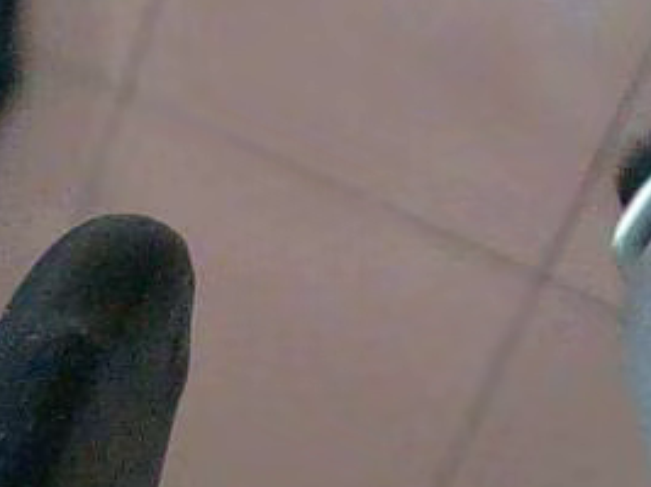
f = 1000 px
How far do you reckon the point at (544,220) is from the point at (440,115) in m? Answer in JSON.
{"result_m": 0.095}
What distance separates the point at (481,142) from the camera in m? Answer in JSON.
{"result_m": 0.625}
Compute the depth of the point at (522,205) in camera coordinates. [m] Answer in JSON.
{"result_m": 0.630}
